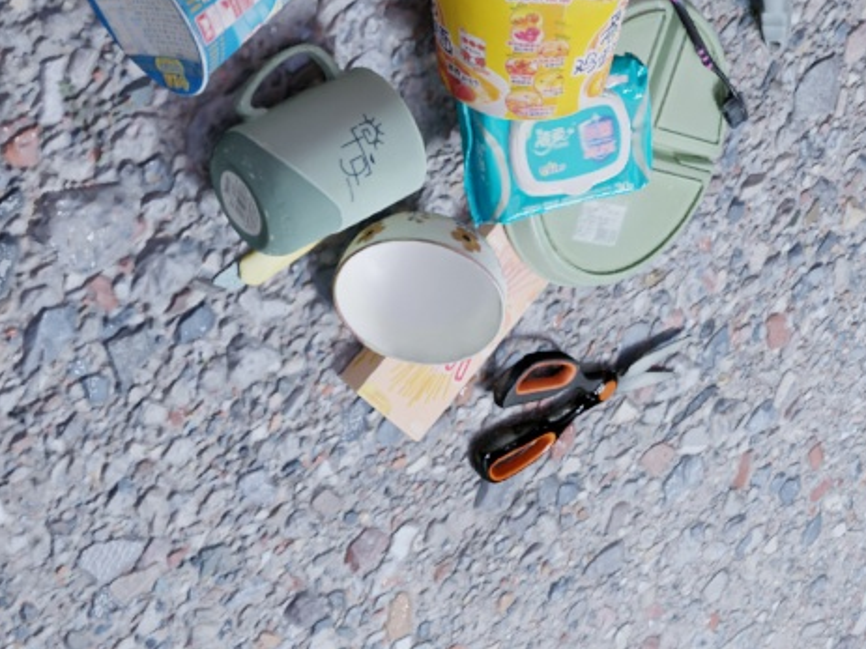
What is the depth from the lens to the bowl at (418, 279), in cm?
112.3
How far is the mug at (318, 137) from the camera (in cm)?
101.6
